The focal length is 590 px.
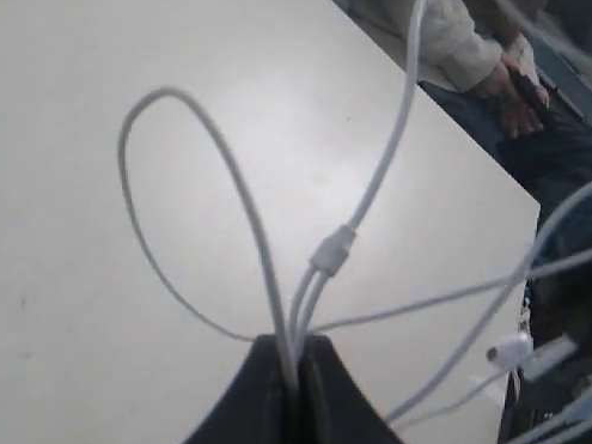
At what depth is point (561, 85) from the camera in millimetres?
1581

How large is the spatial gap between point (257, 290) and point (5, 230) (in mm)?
178

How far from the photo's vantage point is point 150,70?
1.701 feet

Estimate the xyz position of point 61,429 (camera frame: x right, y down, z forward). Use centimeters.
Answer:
(-12.5, 11.1, 31.7)

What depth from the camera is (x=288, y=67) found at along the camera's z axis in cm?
65.0

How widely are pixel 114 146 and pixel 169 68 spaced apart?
4.78 inches

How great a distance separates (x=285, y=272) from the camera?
474 millimetres

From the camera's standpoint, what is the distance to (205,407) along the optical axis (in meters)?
0.37

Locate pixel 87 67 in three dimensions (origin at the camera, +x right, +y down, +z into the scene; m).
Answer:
(-0.169, -0.125, 0.478)

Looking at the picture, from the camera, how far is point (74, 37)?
0.49 metres

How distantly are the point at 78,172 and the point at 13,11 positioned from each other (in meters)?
0.16

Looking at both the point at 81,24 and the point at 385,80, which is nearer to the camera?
the point at 81,24

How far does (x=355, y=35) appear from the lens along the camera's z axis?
791 mm

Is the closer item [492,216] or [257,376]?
[257,376]

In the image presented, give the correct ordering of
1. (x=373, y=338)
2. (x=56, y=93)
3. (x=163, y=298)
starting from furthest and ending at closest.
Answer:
1. (x=373, y=338)
2. (x=56, y=93)
3. (x=163, y=298)

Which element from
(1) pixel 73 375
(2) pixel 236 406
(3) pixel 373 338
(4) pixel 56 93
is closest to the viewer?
(2) pixel 236 406

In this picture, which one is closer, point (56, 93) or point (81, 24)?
point (56, 93)

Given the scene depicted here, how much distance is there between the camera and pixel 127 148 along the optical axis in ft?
1.49

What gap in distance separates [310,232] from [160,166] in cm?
14.1

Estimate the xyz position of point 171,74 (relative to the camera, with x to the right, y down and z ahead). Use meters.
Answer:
(-0.112, -0.133, 0.532)

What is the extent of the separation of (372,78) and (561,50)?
39.18 inches

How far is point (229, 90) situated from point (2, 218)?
0.26 metres

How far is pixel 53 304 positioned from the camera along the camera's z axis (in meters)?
0.35
